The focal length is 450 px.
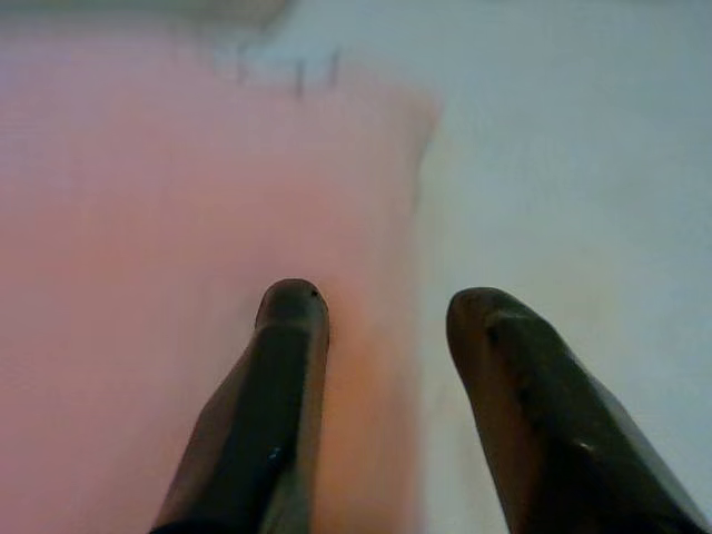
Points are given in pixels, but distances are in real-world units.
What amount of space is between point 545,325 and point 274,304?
5.1 cm

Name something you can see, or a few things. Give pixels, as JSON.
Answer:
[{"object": "mattress", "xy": [579, 168]}, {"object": "pillow", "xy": [168, 200]}]

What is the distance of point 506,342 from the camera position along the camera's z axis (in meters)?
0.07

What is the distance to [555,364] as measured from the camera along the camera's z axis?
0.07 m

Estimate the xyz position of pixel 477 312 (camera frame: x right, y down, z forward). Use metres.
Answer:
(0.024, 0.009, 0.089)

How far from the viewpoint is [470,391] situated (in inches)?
3.66

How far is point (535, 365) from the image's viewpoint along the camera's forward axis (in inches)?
2.60

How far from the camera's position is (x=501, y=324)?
7.8 cm

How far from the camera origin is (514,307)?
8.7 centimetres

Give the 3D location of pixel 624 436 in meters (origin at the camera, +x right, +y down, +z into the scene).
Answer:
(0.037, 0.023, 0.061)

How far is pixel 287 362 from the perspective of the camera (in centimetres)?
6.8

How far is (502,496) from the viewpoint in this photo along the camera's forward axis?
7.7cm
